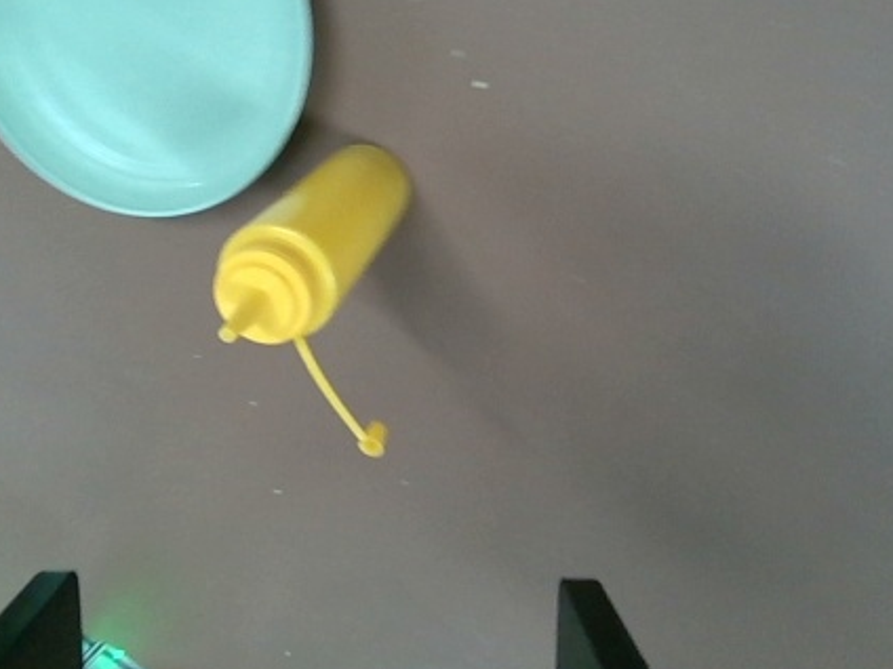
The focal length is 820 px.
Is the mint-green plate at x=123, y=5 leftward or rightward of the gripper? Left
Does reaching the yellow mustard bottle mean moving the hand left or right? Left
Distance the end effector must still advance to come level with the mint-green plate? In cm, please. Round it. Approximately 28 cm
Along the approach vector, what's the offset from the TCP to the yellow mustard bottle? In cm, please. Round it. Approximately 15 cm
